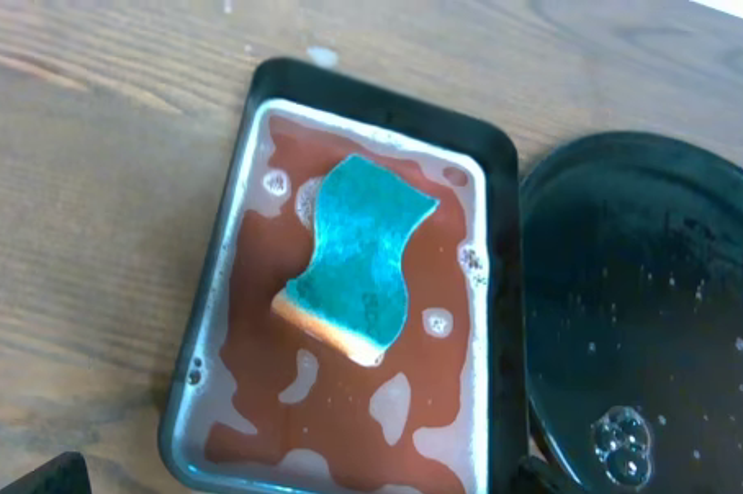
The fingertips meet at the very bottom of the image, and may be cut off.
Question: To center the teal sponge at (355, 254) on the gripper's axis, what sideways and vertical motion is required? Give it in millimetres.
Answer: 32 to the right, 41 down

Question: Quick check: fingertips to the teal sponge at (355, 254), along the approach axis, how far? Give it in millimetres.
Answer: 214

